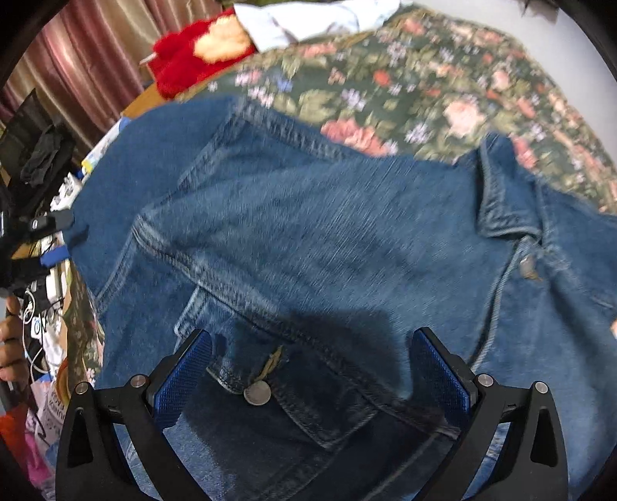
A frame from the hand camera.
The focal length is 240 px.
Work out how far the chest pocket seen at (293,389) is from the camera's viewpoint. 4.7 in or so.
What's the range from the camera to the denim jacket seen at (328,239)? 5.2 in from the camera.
Distance of the floral bedspread seen at (424,77) relative to the surface at (405,121)? Around 3.9 in.
Find the distance between the floral bedspread seen at (424,77) and the camera. Roughly 7.9 in from the viewpoint.
How far from the chest pocket seen at (293,389) is the denim jacket seen at (328,239)? 3.4 in or so.
Checking: how far is the surface at (267,149) from my camera right now? Close to 5.8 in.
